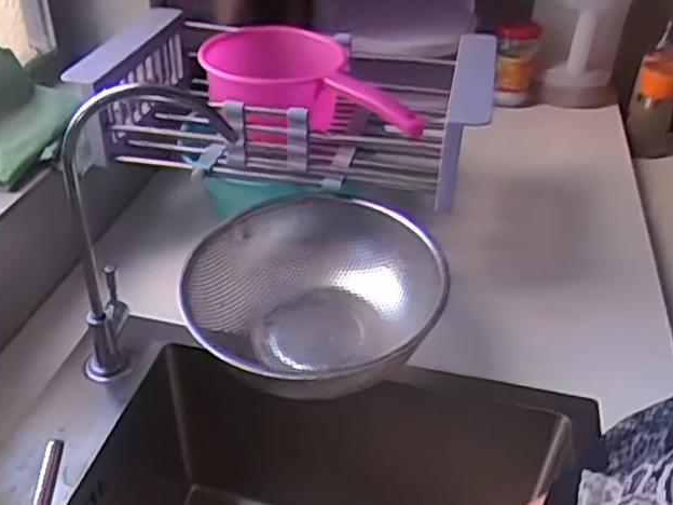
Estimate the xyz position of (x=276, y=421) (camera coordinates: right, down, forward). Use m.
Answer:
(-0.054, 0.152, 0.630)

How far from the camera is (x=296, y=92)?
646 mm

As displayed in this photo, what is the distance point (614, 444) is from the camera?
1.169ft

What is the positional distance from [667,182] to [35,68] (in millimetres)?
850

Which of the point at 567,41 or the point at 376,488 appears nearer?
the point at 376,488

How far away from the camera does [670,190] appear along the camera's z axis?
3.314ft

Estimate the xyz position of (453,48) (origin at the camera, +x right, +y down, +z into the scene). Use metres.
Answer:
(0.159, -0.279, 0.964)

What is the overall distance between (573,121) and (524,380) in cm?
43.8

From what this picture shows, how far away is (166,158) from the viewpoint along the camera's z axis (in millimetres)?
708

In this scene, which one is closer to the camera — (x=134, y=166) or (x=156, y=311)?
(x=134, y=166)

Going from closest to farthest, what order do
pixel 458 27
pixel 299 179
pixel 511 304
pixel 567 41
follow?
1. pixel 299 179
2. pixel 511 304
3. pixel 567 41
4. pixel 458 27

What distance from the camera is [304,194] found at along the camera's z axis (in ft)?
2.156

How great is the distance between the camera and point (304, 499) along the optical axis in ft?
2.290

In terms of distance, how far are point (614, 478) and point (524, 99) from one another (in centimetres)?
73.0

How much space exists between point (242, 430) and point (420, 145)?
12.70 inches

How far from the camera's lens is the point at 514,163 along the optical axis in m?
0.950

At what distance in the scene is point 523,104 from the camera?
100.7 cm

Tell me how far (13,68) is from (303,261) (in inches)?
14.34

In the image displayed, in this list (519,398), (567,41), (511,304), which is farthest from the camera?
(567,41)

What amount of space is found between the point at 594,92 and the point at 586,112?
31 millimetres

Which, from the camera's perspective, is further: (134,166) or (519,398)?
(134,166)

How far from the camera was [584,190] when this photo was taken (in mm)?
984

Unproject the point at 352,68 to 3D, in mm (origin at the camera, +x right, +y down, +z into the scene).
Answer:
(17, -205, 785)
